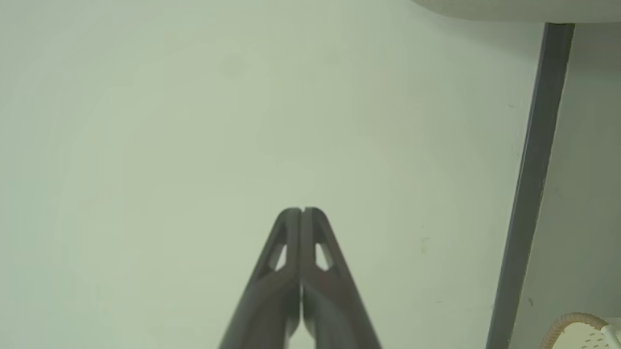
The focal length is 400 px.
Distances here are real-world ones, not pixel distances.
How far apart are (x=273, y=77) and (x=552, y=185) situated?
1.678 ft

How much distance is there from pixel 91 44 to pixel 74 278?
374 millimetres

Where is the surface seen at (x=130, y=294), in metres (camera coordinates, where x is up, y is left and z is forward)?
(-0.208, 0.311, 0.674)

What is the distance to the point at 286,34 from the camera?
0.562 m

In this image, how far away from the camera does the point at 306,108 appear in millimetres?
601

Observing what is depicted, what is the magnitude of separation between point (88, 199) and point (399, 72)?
0.506 meters

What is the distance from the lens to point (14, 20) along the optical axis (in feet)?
1.679

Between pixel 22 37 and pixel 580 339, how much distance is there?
80.9cm

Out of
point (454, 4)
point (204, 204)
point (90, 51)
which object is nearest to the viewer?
point (454, 4)

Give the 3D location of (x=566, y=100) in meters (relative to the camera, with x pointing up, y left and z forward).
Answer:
(0.120, -0.417, 0.641)

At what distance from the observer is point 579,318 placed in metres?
0.426

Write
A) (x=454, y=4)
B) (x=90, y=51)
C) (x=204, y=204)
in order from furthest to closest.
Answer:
(x=204, y=204) → (x=90, y=51) → (x=454, y=4)

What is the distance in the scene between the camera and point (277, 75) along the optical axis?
22.81 inches

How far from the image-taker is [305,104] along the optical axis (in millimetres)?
599

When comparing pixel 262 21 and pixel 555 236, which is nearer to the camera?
pixel 262 21

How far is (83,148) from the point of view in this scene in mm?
580

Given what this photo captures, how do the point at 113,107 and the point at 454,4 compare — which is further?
the point at 113,107

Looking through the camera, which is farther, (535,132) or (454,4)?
(535,132)

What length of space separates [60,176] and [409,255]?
22.92 inches

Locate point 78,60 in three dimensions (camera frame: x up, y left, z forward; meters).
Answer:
(0.150, 0.306, 0.539)

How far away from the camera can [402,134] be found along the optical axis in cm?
63.3

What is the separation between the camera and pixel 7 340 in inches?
25.89

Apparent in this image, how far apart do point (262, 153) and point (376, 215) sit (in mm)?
223
